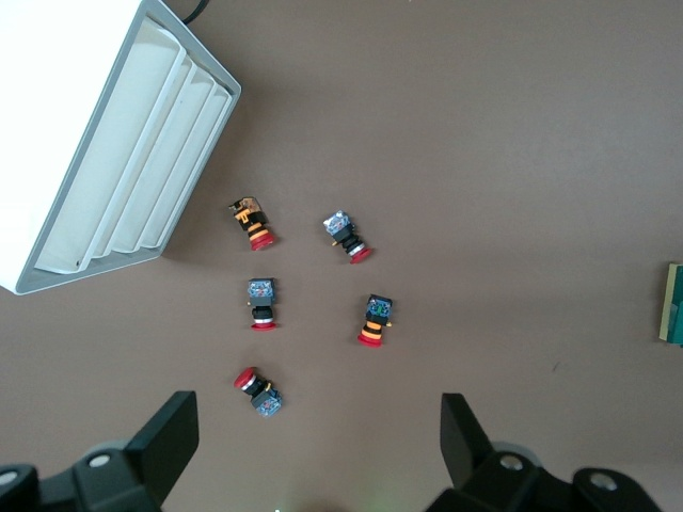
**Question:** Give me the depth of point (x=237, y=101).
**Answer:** Approx. 607mm

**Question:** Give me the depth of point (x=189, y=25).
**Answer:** Approx. 593mm

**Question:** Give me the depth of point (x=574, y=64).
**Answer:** Approx. 596mm

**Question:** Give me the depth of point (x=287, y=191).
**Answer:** Approx. 624mm

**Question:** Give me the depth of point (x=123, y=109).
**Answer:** Approx. 369mm

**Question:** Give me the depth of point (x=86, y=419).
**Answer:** Approx. 677mm

